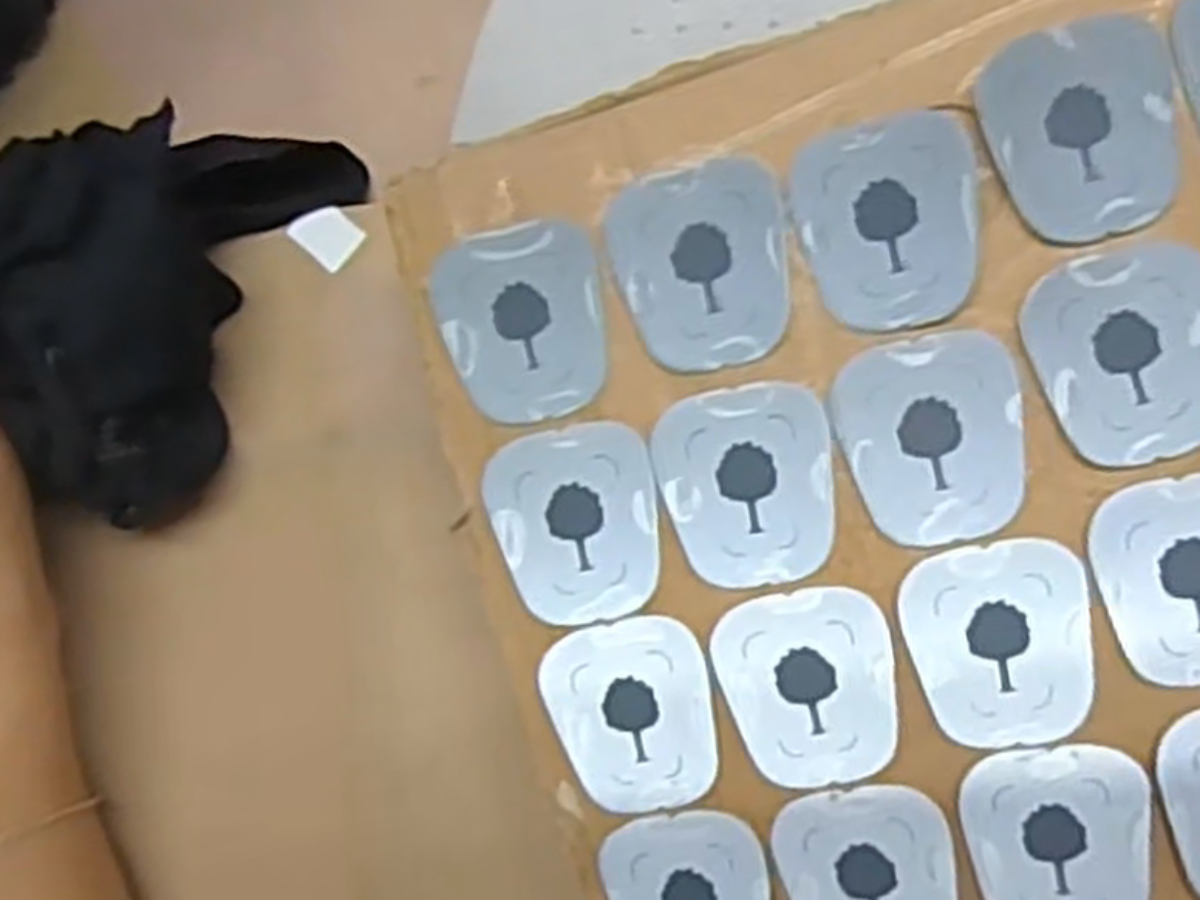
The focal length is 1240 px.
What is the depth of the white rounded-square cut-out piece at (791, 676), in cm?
24.0
